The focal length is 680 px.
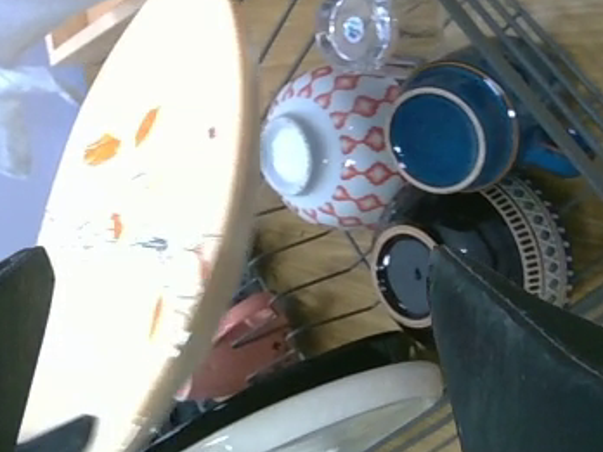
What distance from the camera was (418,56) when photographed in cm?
36.4

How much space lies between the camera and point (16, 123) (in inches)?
21.10

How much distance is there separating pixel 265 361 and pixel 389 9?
29.2 cm

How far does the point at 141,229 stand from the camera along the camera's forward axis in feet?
0.791

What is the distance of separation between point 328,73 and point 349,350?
16.9 centimetres

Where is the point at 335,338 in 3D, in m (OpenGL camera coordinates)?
(0.025, -0.086, -0.535)

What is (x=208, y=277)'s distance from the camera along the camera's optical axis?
183 mm

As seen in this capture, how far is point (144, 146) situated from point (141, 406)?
0.107 metres

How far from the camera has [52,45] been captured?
73.8 cm

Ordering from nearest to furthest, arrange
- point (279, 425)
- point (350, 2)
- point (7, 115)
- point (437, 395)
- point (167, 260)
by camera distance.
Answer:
point (167, 260) → point (279, 425) → point (350, 2) → point (437, 395) → point (7, 115)

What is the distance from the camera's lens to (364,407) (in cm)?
31.9

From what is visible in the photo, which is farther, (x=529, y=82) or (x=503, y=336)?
(x=529, y=82)

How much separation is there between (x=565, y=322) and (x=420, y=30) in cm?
26.0

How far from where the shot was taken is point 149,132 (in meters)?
0.257

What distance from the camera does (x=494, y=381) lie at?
0.359 feet

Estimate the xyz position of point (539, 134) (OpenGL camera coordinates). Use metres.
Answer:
(0.109, 0.042, -0.314)

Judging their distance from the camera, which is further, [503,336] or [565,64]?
[565,64]

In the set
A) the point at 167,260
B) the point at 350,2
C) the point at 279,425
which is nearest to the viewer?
the point at 167,260

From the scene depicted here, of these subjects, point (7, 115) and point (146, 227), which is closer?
point (146, 227)

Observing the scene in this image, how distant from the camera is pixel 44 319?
0.468 ft

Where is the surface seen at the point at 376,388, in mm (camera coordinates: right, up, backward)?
(35, -75, -325)

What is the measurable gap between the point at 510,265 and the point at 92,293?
19.5 cm

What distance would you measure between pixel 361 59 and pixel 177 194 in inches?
6.27
